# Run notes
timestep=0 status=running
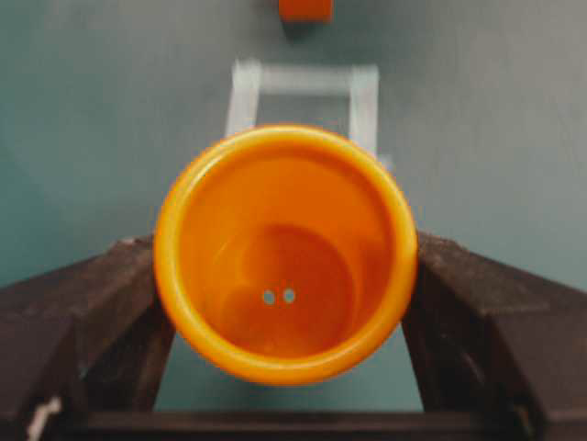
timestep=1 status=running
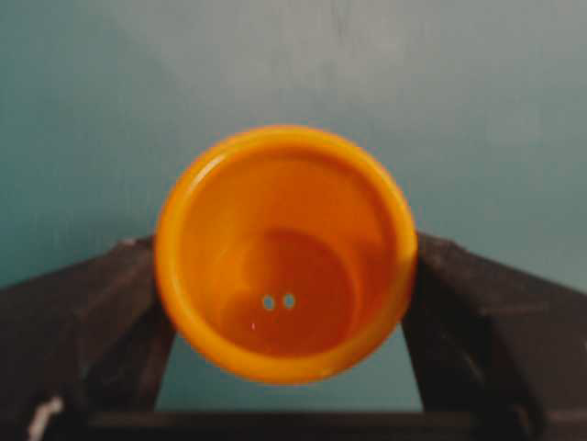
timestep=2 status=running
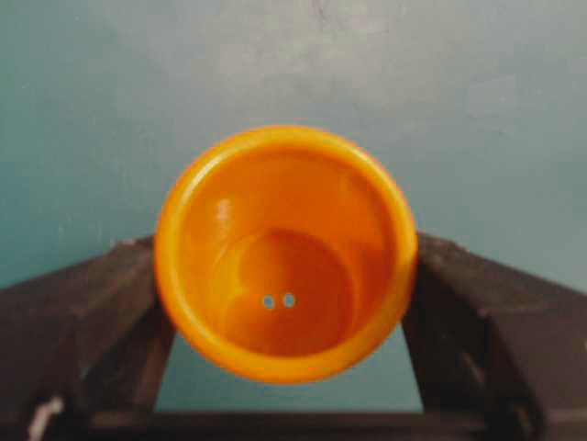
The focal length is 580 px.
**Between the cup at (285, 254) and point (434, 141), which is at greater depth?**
Point (434, 141)

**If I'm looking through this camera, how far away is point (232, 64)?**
0.295 metres

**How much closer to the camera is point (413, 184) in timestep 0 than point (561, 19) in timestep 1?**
0.063 metres

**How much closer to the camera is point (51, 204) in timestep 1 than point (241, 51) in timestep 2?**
0.042 metres

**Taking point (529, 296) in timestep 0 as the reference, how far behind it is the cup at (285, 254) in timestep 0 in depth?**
0.066 metres

